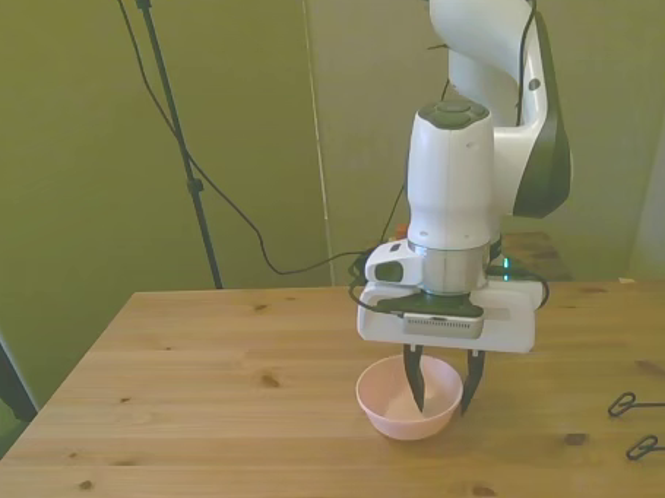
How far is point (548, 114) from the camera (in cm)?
62.8
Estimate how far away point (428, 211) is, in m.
0.56
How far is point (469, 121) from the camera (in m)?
0.53
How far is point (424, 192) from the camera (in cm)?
55.4
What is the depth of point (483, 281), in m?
0.61
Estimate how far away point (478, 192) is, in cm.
55.1
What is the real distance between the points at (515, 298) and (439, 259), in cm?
9.5
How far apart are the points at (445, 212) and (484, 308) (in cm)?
12.2
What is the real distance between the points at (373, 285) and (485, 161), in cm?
17.4
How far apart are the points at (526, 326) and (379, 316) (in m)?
0.16
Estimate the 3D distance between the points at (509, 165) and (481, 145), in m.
0.08
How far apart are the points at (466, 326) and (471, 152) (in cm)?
18.9
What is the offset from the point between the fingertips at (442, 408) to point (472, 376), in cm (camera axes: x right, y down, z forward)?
3.2, -4.3, -4.2
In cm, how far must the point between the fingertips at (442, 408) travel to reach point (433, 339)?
10.6
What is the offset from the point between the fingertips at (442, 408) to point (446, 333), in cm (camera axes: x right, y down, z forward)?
-0.1, -9.2, -6.8
